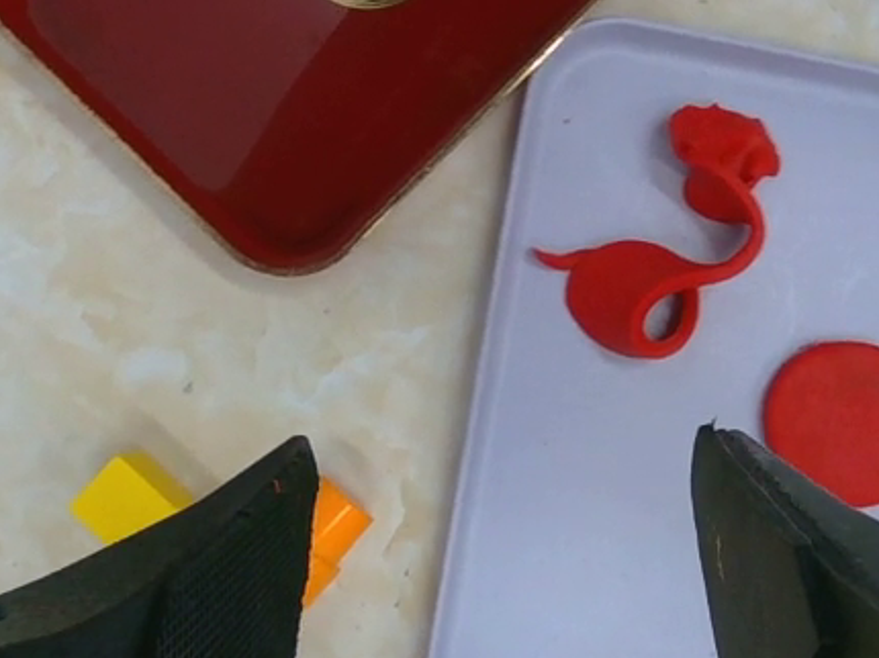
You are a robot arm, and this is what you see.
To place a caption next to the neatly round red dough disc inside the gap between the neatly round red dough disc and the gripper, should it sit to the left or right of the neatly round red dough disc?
left
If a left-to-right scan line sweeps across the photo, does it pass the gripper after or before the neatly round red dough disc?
before
